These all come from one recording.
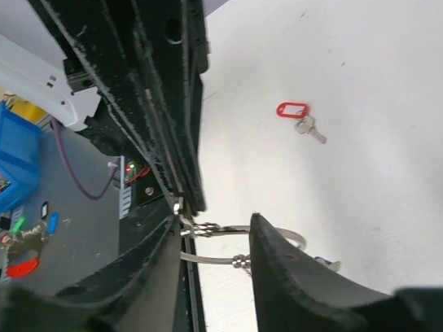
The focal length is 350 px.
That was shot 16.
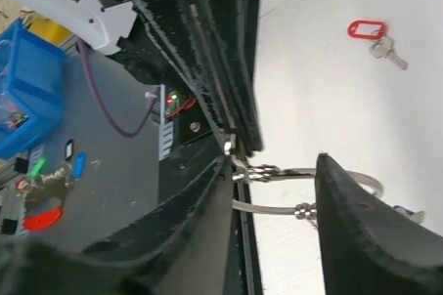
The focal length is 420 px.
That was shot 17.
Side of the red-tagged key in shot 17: right.
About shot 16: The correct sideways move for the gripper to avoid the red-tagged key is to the left.
